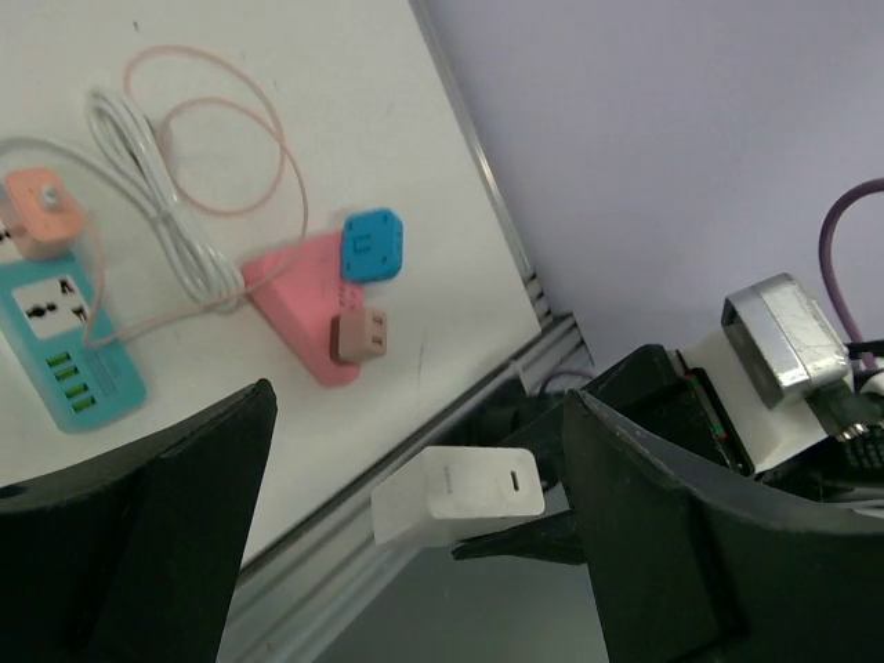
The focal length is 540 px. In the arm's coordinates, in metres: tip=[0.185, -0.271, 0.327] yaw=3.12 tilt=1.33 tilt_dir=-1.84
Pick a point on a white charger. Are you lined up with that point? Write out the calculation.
White charger: pixel (452, 493)
Where the gripper would land, going straight down: (95, 468)
Offset right in the picture ~ 0.056 m
Offset up in the picture ~ -0.021 m
Picture right, in the arm's axes = (cos(yaw), sin(yaw)) = (cos(3.12), sin(3.12)) = (-1.000, 0.022)
Picture up, in the arm's axes = (-sin(yaw), cos(yaw)) = (-0.022, -1.000)
Move = offset right * picture right + offset up * picture up = 0.056 * (-1.000, 0.022) + (-0.021) * (-0.022, -1.000) = (-0.056, 0.022) m
Goal = tip + move = (0.185, -0.271) + (-0.056, 0.022) = (0.129, -0.249) m
Length of the move = sqrt((-0.056)**2 + 0.022**2) = 0.060 m
Lined up (within 0.02 m)? 0.060 >= 0.02, so no
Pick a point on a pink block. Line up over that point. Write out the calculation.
Pink block: pixel (299, 303)
Where the gripper would land, going straight down: (95, 468)
Offset right in the picture ~ 0.108 m
Offset up in the picture ~ 0.139 m
Picture right, in the arm's axes = (cos(yaw), sin(yaw)) = (cos(3.12), sin(3.12)) = (-1.000, 0.022)
Picture up, in the arm's axes = (-sin(yaw), cos(yaw)) = (-0.022, -1.000)
Move = offset right * picture right + offset up * picture up = 0.108 * (-1.000, 0.022) + 0.139 * (-0.022, -1.000) = (-0.111, -0.137) m
Goal = tip + move = (0.185, -0.271) + (-0.111, -0.137) = (0.074, -0.408) m
Length of the move = sqrt((-0.111)**2 + (-0.137)**2) = 0.176 m
Already lined up (within 0.02 m)? 0.176 >= 0.02, so no
